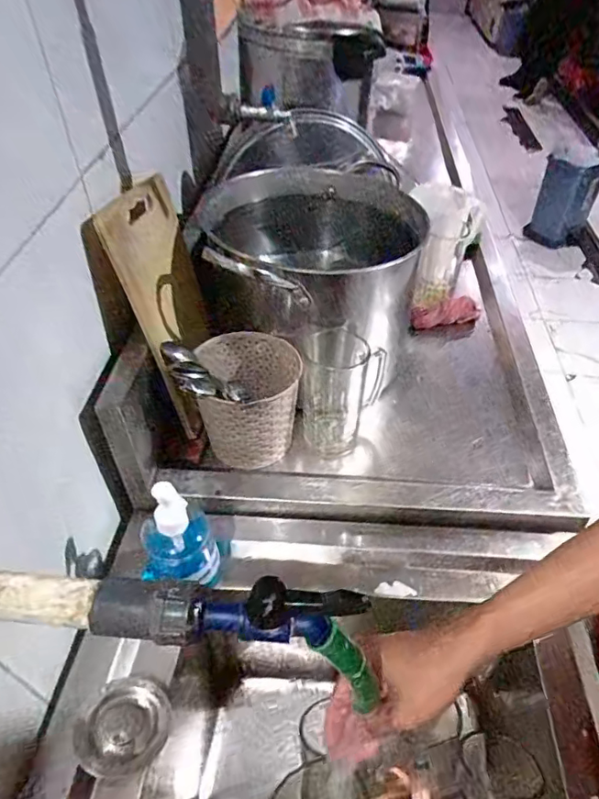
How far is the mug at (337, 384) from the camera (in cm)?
73.5
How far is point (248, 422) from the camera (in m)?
0.661
